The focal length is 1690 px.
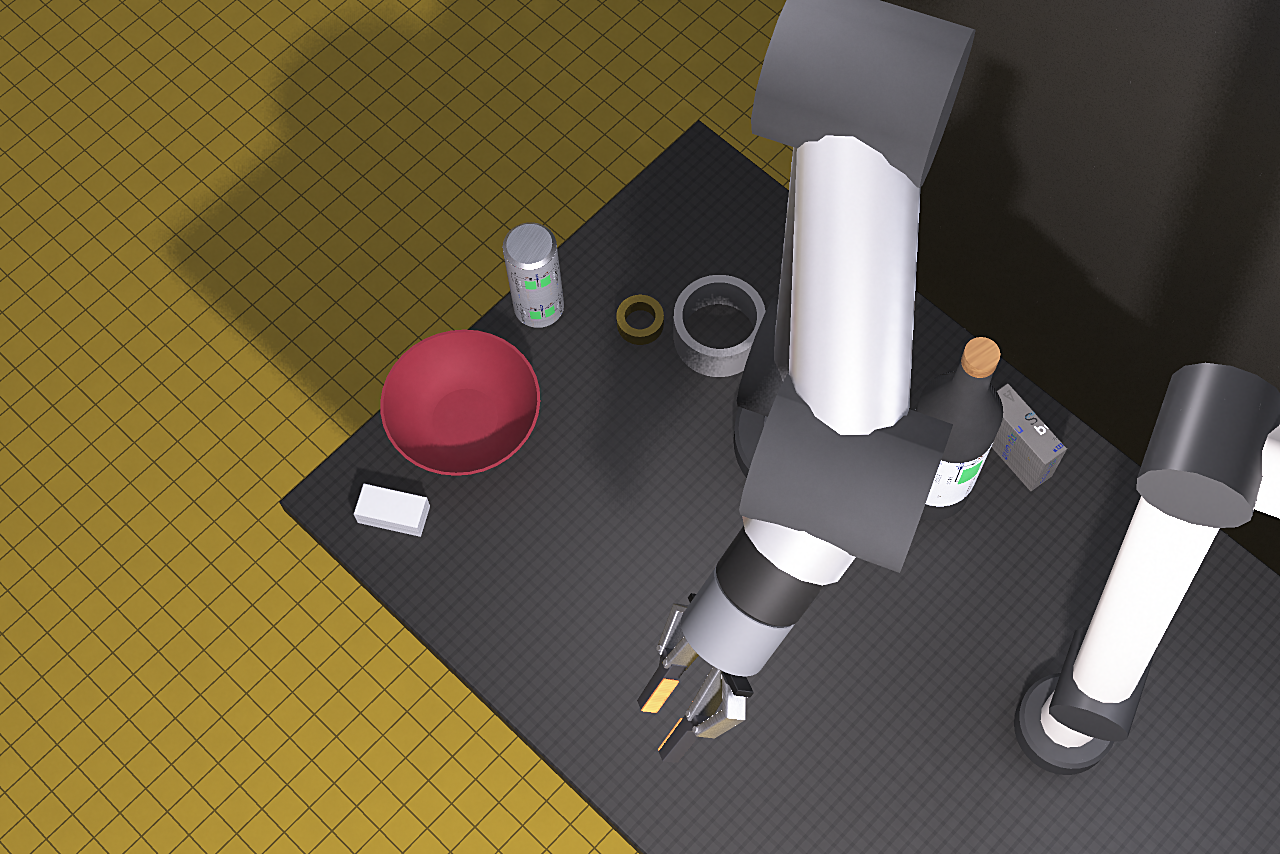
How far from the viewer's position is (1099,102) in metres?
1.803

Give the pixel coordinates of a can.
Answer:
(534,274)

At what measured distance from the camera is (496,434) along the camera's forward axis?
1.719 metres

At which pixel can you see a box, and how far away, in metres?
(392, 510), 1.664 metres

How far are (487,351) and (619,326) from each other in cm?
13.9

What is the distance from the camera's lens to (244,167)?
2638mm

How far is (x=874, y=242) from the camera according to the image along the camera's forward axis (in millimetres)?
1086

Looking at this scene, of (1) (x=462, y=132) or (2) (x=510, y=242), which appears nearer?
(2) (x=510, y=242)

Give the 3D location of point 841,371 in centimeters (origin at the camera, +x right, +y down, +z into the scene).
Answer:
(13.1, -3.6, 110.4)

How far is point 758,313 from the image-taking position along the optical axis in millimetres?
1720

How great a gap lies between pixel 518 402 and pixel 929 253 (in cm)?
80.8

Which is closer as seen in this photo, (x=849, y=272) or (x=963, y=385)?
(x=849, y=272)

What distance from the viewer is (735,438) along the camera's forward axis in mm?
1683

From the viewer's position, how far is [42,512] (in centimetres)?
241.4

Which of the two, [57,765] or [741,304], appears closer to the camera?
[741,304]

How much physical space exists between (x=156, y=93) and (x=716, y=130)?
0.893 m

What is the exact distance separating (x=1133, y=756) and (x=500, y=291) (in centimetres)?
127.9

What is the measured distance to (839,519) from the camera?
1.116 meters

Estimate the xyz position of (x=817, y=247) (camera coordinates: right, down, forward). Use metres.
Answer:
(0.115, -0.116, 1.098)
